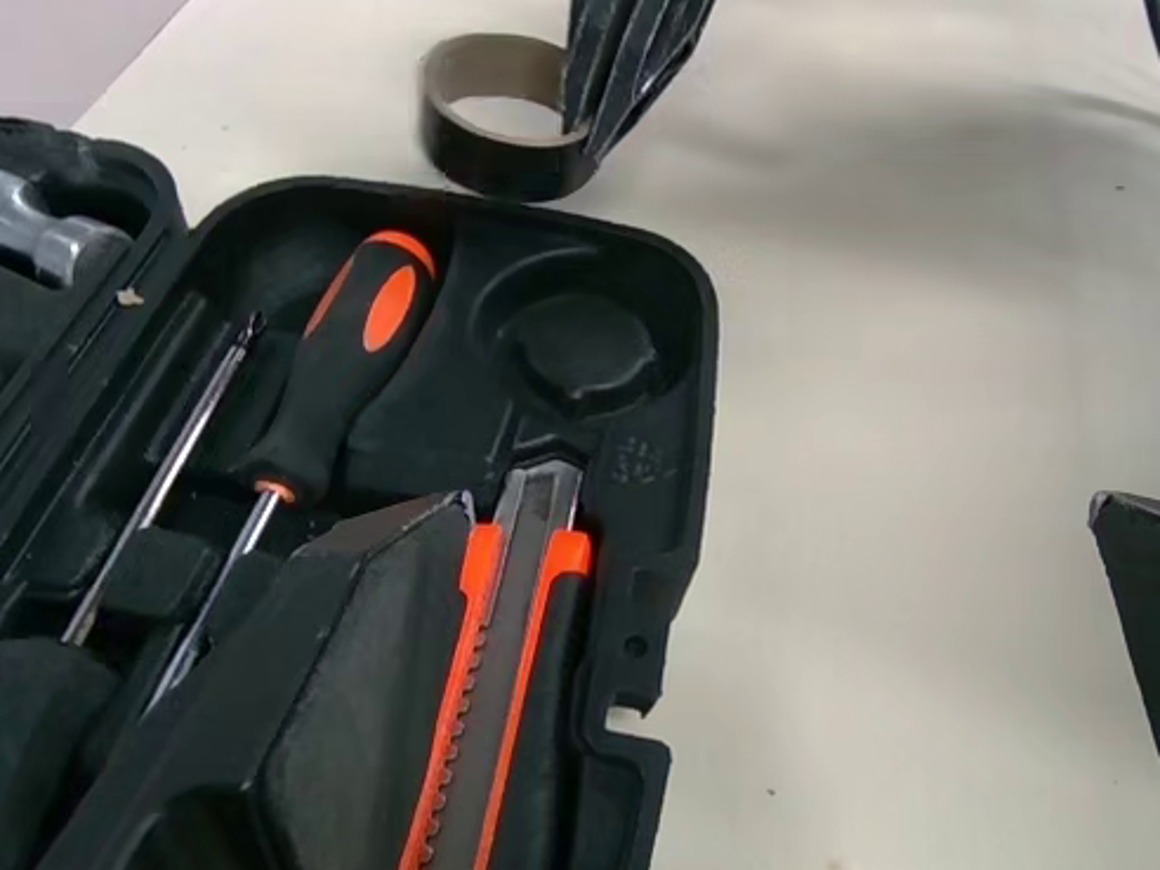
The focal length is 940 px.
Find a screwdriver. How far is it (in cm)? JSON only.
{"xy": [366, 321], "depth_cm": 23.0}
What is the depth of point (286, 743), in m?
0.061
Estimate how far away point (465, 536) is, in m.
0.101
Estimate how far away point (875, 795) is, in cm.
19.6
